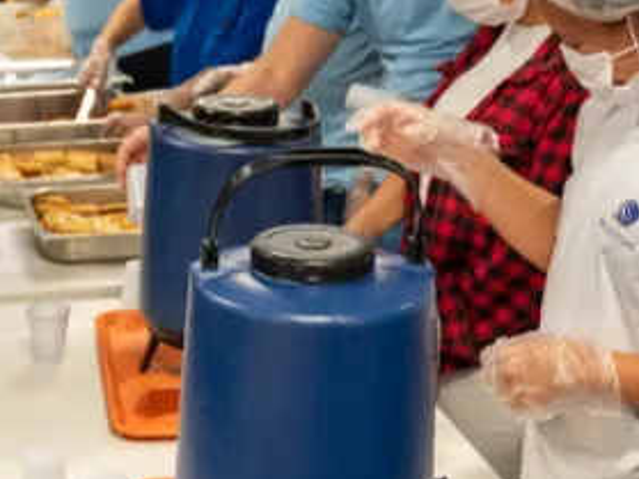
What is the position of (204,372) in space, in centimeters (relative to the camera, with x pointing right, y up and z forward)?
(-11, -13, 136)

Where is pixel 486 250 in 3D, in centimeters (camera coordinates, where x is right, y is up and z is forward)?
(26, -2, 220)

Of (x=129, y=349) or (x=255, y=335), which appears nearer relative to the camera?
(x=255, y=335)

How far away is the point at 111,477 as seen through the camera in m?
1.71

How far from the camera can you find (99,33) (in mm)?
4314

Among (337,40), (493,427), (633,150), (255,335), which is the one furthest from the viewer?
(337,40)

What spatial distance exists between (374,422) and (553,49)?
1030 mm

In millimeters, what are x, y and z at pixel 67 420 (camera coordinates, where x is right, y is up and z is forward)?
(-365, -263, 1997)

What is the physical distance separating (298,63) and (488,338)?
0.95 m

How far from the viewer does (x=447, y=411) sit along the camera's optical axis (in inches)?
86.5

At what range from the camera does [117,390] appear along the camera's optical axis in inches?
80.2

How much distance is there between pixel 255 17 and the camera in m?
3.66

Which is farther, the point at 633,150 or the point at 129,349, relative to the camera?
the point at 129,349

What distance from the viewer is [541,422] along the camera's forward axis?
1.92 metres

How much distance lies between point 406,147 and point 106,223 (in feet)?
3.26

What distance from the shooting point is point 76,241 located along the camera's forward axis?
2.68 meters

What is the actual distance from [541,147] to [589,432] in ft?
1.57

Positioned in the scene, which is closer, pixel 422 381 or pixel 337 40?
pixel 422 381

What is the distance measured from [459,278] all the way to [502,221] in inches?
9.3

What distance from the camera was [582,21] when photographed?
1932 mm

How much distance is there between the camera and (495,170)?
2.02m

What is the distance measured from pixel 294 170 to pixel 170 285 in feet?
0.76

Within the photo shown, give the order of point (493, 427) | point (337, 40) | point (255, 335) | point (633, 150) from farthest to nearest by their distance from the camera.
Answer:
point (337, 40) → point (493, 427) → point (633, 150) → point (255, 335)
